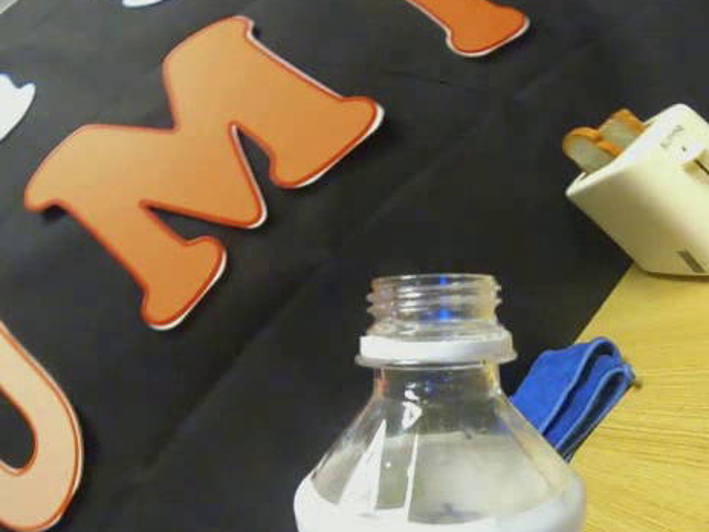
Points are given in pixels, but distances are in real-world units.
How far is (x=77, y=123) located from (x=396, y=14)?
1.590 ft

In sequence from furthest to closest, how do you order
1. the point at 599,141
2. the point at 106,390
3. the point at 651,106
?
the point at 651,106 → the point at 106,390 → the point at 599,141

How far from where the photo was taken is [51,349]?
54.5cm

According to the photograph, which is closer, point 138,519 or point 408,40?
point 138,519

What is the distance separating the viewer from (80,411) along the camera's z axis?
20.98 inches

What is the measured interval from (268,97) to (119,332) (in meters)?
0.385

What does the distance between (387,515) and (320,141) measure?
0.594 m

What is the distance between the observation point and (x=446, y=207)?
2.004 ft

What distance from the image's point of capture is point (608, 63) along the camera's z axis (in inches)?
25.80

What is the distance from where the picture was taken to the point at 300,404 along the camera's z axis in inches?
21.93

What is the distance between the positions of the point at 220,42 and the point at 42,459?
0.681 m

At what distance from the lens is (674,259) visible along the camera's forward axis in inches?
15.40

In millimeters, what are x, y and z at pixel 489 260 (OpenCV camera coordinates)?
(169, -11, 603)

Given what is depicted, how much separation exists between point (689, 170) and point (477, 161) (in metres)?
0.309

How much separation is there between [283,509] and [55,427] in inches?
12.84

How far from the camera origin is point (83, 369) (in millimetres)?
545

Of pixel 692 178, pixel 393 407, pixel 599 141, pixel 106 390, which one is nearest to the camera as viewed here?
pixel 393 407

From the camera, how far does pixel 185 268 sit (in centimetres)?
57.7

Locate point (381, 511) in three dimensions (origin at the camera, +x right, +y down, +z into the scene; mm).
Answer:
(3, 45, 70)

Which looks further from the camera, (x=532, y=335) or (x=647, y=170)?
(x=532, y=335)

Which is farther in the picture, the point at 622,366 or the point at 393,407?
the point at 622,366

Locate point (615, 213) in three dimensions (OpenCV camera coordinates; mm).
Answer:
(257, -73, 446)

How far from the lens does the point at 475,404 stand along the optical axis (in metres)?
0.083
